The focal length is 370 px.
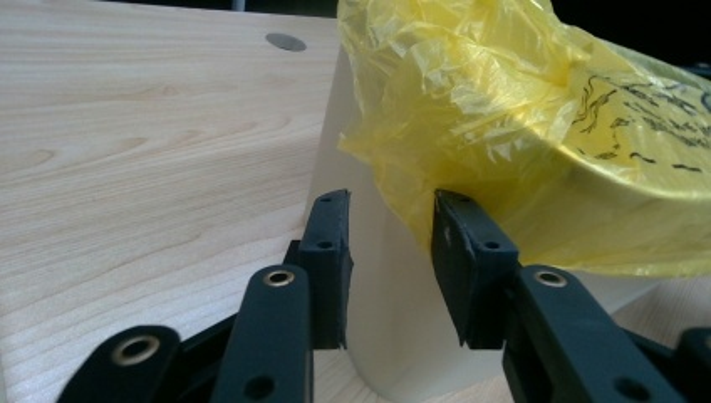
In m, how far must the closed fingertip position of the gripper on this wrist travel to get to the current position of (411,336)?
0.06

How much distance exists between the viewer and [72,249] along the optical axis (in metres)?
0.18

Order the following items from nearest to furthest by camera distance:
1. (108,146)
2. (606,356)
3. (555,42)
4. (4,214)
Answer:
(606,356)
(555,42)
(4,214)
(108,146)

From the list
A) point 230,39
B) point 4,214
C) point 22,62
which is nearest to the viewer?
point 4,214

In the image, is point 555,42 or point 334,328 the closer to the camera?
point 334,328

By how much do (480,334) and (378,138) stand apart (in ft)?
0.21

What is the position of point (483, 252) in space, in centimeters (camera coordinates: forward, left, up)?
(7.4, -2.6, -1.0)

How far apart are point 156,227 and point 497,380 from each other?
20.6cm

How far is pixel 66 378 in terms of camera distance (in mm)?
141

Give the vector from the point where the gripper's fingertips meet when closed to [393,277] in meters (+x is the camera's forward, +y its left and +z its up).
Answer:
(0.030, -0.005, -0.022)

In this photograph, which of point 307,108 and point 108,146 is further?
point 307,108

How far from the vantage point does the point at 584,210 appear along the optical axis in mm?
90

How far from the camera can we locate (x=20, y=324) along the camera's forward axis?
0.15 m

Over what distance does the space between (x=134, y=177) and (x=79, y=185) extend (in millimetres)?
28

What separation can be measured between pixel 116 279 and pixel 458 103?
175 mm

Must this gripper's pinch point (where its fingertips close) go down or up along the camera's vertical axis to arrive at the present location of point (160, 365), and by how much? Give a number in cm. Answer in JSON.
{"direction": "down", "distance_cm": 1.6}

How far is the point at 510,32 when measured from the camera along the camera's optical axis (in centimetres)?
13.5

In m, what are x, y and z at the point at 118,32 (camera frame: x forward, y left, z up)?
(0.338, 0.223, 0.159)

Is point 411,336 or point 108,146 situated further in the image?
point 108,146

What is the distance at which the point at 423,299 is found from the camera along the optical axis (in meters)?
0.13

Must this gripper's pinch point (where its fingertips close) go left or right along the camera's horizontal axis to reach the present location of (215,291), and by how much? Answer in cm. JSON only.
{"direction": "left", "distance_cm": 8.2}

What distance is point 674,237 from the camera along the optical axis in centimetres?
9.5

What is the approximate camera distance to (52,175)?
0.20 metres

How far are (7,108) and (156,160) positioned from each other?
97 mm

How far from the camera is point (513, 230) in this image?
100mm

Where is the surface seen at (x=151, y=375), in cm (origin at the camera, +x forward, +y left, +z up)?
(5.1, 2.9, -2.5)

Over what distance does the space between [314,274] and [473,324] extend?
0.04 meters
